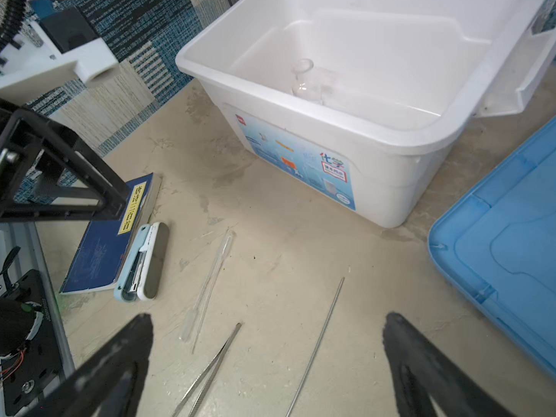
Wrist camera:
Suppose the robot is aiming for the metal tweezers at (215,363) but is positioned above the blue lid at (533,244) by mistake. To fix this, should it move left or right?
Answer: left
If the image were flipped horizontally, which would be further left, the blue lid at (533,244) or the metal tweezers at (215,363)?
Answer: the blue lid
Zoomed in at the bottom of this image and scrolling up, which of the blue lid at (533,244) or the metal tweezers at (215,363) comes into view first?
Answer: the metal tweezers
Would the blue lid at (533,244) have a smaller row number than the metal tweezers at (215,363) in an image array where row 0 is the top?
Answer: yes
